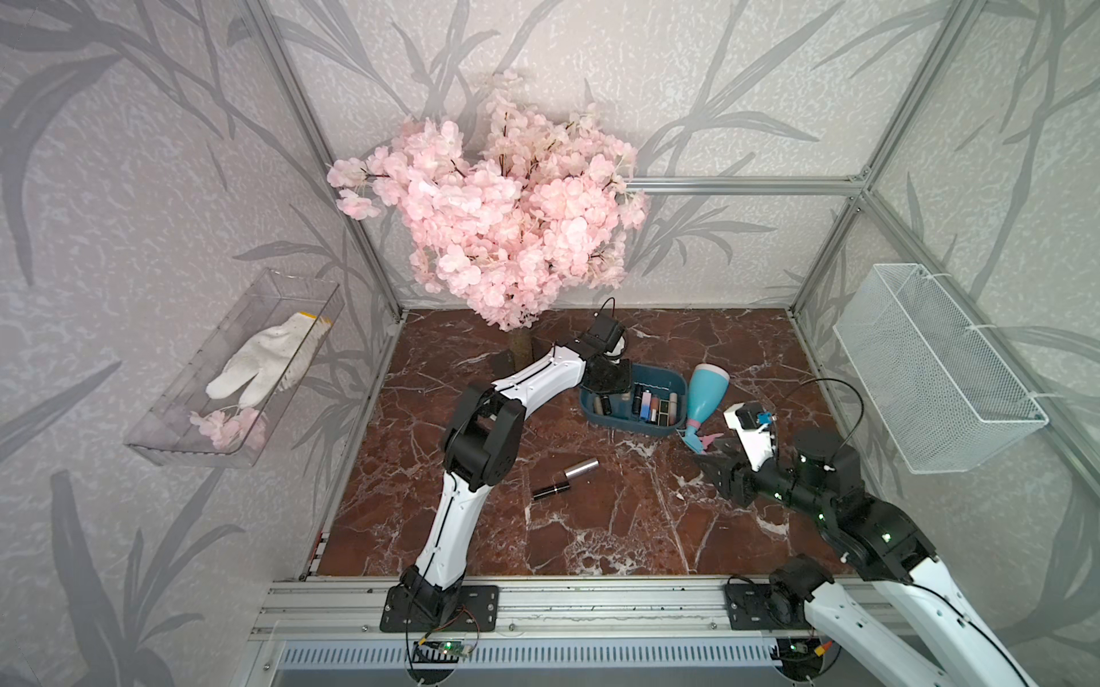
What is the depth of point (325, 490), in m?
0.941
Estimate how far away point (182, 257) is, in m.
0.611
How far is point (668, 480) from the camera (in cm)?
90.9
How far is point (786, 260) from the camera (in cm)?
116.0
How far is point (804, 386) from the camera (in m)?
1.064
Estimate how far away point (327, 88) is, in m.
0.821
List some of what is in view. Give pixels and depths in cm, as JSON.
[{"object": "black silver mascara tube", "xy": [556, 489], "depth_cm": 87.5}, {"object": "silver mascara cap", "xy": [588, 466], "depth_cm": 91.0}, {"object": "aluminium front rail", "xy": [527, 609], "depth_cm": 76.1}, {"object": "white work glove", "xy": [272, 360], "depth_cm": 68.6}, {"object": "pink cherry blossom tree", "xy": [511, 216], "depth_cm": 68.0}, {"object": "pink flower sprig", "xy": [248, 428], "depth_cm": 57.1}]
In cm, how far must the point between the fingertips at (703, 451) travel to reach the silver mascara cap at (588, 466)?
29.0
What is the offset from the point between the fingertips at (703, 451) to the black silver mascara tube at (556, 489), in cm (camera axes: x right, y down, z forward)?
-25.5, 12.1, 17.1
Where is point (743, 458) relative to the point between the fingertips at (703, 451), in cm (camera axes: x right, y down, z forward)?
2.7, -1.6, -9.9
